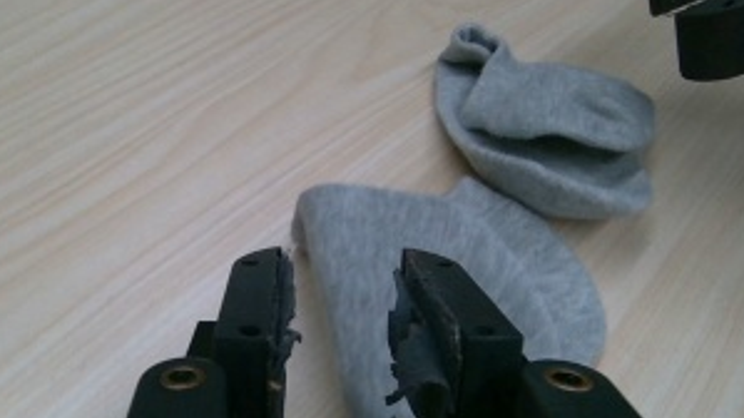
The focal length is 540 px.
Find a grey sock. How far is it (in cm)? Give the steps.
Location: (546, 123)
Edges: (435, 91), (642, 170)
Apparent span = sqrt((642 - 435)**2 + (170 - 91)**2) = 222 px
True span ~ 8.2 cm
Distance from the camera = focal length * true span / apparent span = 540 * 8.2 / 222 = 19.9 cm
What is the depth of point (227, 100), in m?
0.218
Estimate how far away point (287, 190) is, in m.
0.193
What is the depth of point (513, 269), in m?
0.151
